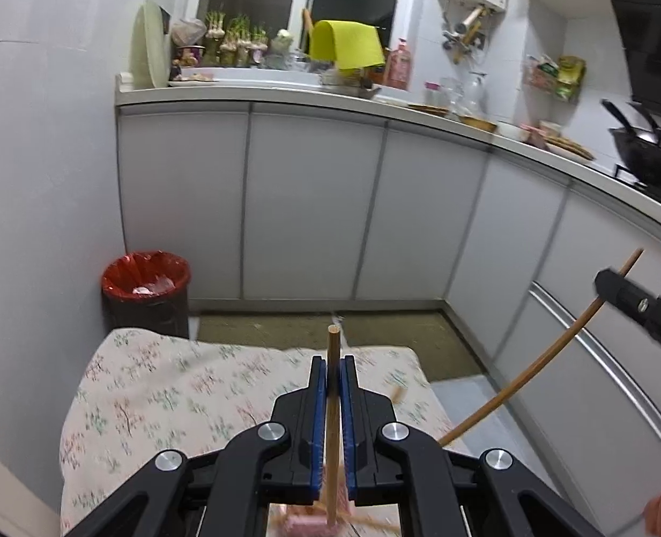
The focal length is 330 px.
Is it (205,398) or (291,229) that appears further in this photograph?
(291,229)

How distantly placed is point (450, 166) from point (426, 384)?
743mm

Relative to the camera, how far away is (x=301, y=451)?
0.236ft

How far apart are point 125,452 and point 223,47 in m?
1.44

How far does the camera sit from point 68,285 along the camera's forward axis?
0.55m

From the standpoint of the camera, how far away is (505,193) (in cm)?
94.4

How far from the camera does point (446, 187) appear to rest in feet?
3.43

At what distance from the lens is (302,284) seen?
112.2cm

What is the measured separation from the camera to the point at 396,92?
1346 mm

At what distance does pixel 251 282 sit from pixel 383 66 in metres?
1.16

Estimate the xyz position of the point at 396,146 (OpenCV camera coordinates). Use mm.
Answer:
(198, -374, 945)

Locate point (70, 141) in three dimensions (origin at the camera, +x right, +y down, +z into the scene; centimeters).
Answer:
(-55.2, -28.1, 50.2)

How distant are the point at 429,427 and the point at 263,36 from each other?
153.1cm

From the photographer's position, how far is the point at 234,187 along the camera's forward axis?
2.979 feet

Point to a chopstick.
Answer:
(333, 415)

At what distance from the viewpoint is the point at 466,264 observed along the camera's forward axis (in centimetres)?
115.5

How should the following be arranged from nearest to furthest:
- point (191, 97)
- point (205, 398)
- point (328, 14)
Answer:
point (205, 398)
point (191, 97)
point (328, 14)

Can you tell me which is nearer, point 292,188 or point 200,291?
point 292,188
